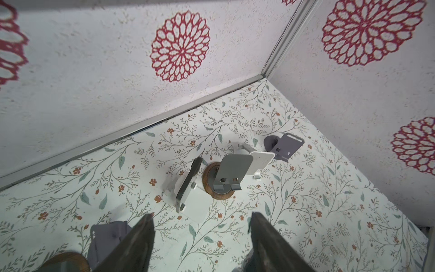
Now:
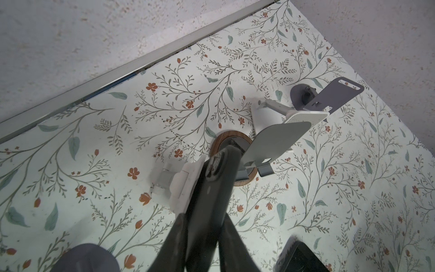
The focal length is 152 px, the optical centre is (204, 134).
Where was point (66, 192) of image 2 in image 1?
[113, 188]
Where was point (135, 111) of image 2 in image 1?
[158, 144]
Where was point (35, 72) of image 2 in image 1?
[110, 119]
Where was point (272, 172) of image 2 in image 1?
[241, 190]
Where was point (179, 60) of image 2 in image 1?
[188, 115]
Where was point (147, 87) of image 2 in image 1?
[167, 130]
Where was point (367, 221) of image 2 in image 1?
[323, 243]
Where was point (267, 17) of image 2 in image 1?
[251, 90]
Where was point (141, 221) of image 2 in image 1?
[153, 213]
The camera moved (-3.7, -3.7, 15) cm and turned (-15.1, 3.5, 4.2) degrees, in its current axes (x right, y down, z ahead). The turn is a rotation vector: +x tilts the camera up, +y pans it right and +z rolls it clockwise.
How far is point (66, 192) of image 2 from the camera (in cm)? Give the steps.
Match in image 1: (113, 188)
Lens distortion: small
Without the rotation = (113, 188) rotated by (15.1, -3.5, -4.2) degrees = (109, 154)
Shift in x = 109 - 66 = 43 px
Pixels from centre = 109 - 204 = -95 px
Depth = (focal length × move right - pixels from centre × move ahead) / shift = (152 × (-3.7) - (-95) × 15) / 43 = (-562.4 - (-1425)) / 43 = 862.6 / 43 = 20.1 cm
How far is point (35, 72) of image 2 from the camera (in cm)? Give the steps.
Match in image 1: (110, 119)
Lens distortion: small
Without the rotation = (110, 119) rotated by (15.1, -3.5, -4.2) degrees = (88, 83)
Shift in x = 88 - 35 = 53 px
Pixels from centre = 88 - 204 = -116 px
Depth = (focal length × move right - pixels from centre × move ahead) / shift = (152 × (-3.7) - (-116) × 15) / 53 = (-562.4 - (-1740)) / 53 = 1177.6 / 53 = 22.2 cm
